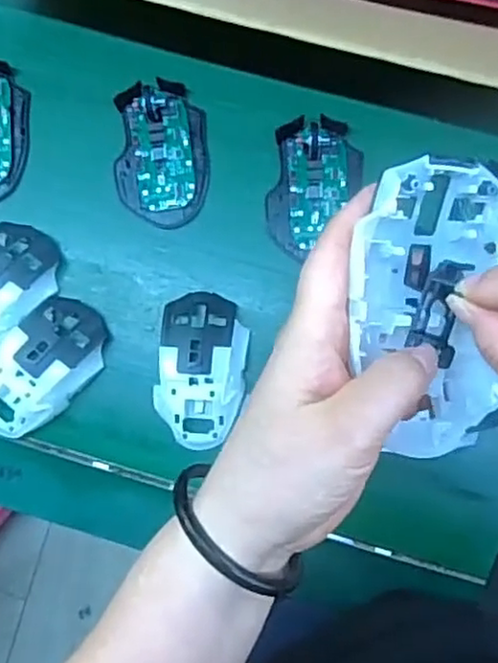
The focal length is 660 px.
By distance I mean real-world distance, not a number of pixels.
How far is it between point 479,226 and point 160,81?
34.6cm

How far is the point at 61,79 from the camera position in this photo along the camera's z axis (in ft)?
1.734

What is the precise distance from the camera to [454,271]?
0.264 meters

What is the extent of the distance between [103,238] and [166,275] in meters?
0.059

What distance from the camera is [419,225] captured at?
0.275m

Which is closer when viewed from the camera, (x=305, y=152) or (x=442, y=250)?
(x=442, y=250)

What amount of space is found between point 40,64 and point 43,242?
0.147 meters

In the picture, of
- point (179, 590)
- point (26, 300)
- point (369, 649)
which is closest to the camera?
point (179, 590)

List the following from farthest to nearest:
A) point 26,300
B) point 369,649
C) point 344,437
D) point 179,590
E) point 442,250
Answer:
point 26,300
point 369,649
point 442,250
point 179,590
point 344,437

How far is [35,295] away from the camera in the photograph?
0.510m

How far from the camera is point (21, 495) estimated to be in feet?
1.706

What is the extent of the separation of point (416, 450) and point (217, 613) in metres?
0.099

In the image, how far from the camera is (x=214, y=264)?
1.719 ft

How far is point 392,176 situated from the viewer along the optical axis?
0.813 feet

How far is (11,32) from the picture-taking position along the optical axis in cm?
53.0

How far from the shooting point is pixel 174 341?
0.488 meters

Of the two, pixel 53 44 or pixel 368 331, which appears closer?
pixel 368 331

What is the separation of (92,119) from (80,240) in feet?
0.323

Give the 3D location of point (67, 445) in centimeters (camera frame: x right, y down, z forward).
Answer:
(-14.2, 8.9, 52.6)

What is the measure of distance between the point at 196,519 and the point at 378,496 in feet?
0.984

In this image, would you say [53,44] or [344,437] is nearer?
[344,437]

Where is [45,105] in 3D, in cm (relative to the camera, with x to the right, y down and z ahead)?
(-16.6, -18.4, 53.3)

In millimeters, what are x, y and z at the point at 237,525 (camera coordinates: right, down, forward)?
(-4, 70, 244)
